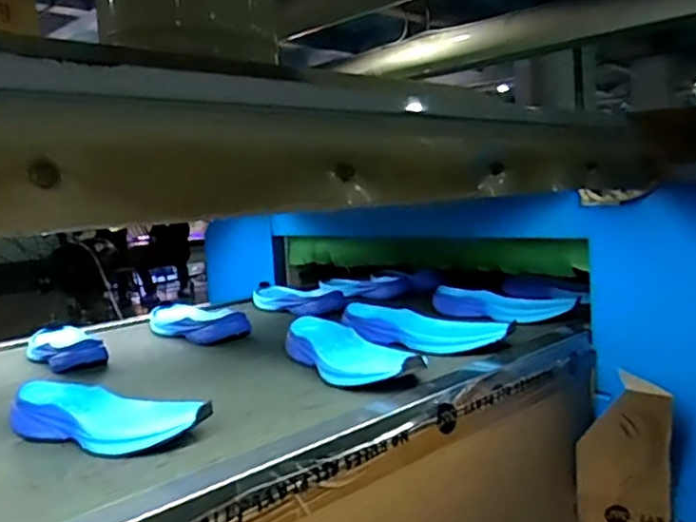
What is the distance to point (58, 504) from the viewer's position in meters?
0.527

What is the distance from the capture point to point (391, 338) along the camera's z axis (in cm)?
98.3

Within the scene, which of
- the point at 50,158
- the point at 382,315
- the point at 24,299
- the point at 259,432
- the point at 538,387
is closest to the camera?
the point at 50,158

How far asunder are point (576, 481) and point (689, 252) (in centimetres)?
36.9

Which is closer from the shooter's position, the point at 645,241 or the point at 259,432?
the point at 259,432

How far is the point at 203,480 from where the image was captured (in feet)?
1.826

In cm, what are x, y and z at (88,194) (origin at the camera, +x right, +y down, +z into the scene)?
(-14.1, -3.6, 34.7)

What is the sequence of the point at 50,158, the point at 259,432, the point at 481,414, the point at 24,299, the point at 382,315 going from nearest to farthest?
the point at 50,158 < the point at 259,432 < the point at 481,414 < the point at 382,315 < the point at 24,299

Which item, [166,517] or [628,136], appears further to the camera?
[628,136]

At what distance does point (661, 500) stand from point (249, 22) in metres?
0.926

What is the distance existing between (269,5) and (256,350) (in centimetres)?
53.3

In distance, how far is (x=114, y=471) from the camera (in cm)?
57.8

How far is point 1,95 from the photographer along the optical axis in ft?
1.069

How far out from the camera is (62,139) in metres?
0.338

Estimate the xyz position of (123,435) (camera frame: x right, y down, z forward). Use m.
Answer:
(-0.222, 0.171, 0.637)

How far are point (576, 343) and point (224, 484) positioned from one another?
2.061ft

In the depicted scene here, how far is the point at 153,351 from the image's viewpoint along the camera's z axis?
3.442 ft

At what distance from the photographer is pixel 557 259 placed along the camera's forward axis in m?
1.089

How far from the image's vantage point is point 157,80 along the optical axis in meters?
0.400

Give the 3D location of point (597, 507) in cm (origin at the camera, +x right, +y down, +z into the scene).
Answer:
(37.1, 36.5, 95.6)

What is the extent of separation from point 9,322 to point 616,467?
188.5 cm

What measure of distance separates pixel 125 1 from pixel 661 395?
3.036 ft

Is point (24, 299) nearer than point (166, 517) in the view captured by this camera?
No
